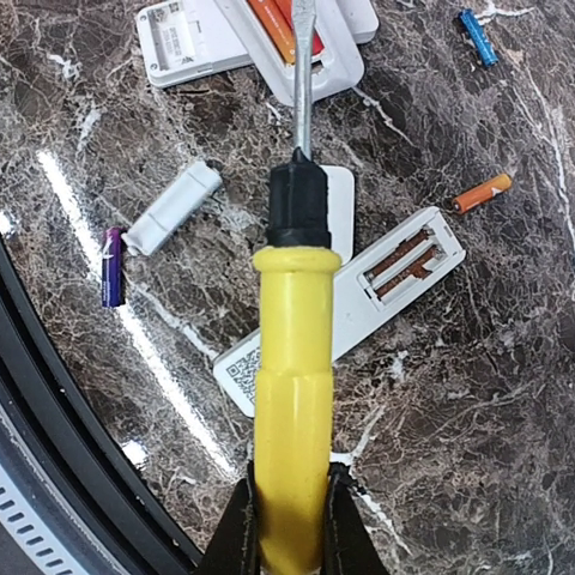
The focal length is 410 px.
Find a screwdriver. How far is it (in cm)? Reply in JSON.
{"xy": [296, 266], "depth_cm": 8.0}
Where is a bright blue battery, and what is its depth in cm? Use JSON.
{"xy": [466, 17], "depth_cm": 21.7}
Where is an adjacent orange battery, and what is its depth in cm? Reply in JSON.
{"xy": [498, 185], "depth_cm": 22.4}
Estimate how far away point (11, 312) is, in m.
0.208
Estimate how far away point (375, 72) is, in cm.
22.1
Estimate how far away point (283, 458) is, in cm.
8.0
